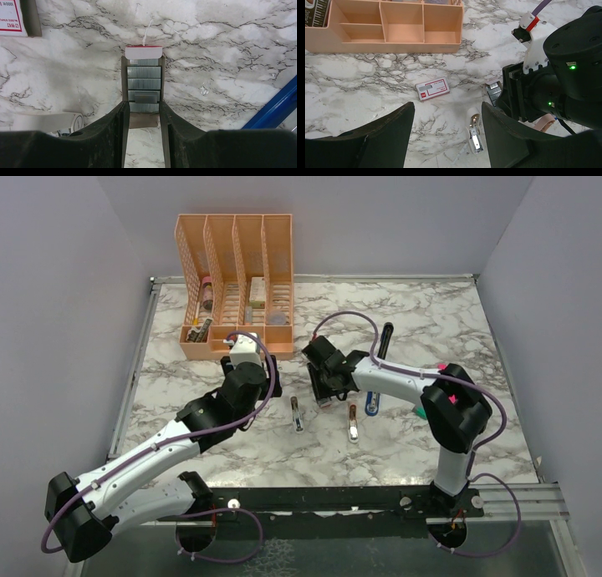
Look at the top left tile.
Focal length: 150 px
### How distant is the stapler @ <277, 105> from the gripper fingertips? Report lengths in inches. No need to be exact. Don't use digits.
Six inches.

